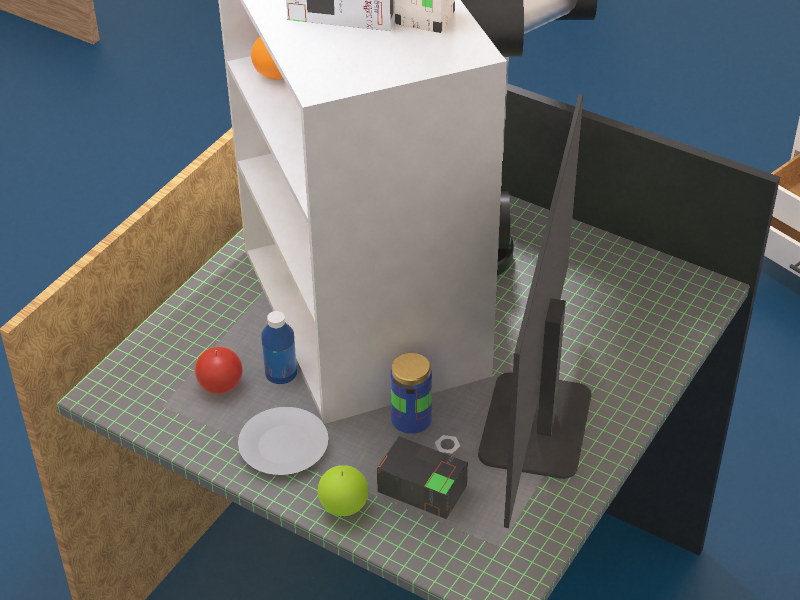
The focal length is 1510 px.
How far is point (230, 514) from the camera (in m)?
3.545
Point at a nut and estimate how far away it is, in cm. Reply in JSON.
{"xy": [448, 443], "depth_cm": 257.9}
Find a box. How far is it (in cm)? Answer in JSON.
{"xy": [422, 477], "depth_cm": 245.6}
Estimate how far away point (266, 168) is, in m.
2.771
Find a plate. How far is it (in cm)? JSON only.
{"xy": [283, 440], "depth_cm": 259.4}
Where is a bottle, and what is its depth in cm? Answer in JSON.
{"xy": [279, 349], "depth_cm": 263.6}
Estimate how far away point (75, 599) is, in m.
3.128
